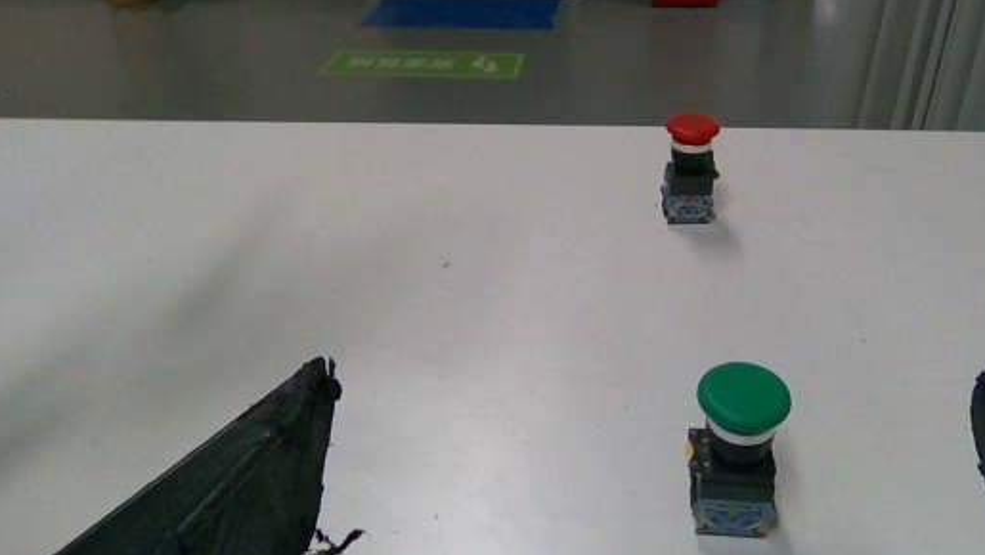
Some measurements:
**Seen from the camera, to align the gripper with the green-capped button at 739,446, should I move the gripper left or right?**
right

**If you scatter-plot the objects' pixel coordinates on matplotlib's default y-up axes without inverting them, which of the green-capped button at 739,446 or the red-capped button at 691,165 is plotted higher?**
the green-capped button

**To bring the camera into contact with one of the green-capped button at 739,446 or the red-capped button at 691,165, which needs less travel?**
the green-capped button

